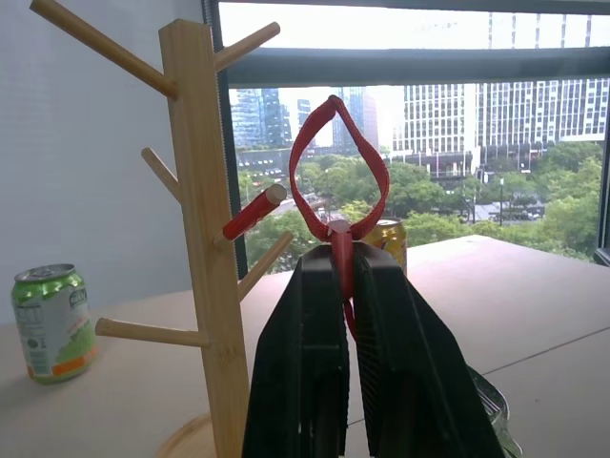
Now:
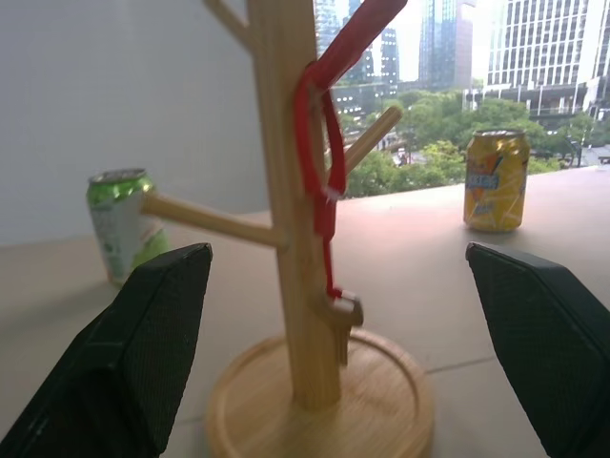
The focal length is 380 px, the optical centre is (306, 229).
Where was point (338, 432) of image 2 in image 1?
out of view
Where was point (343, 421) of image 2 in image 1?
out of view
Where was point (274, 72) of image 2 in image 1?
[193, 221]
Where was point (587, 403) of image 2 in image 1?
on the gripper
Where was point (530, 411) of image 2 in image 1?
on the gripper
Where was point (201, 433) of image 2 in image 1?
out of view
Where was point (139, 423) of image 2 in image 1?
on the gripper
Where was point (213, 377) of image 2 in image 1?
out of view
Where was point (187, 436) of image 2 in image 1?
out of view
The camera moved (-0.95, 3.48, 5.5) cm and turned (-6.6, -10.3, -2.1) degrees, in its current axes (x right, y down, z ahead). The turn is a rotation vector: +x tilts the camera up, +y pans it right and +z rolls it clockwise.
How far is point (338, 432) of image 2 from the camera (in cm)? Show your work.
Match in image 1: out of view, so can't triangulate
Depth by eye ≈ 19.1 cm
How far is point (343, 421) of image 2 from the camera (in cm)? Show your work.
Match in image 1: out of view, so can't triangulate
Depth by eye ≈ 19.8 cm
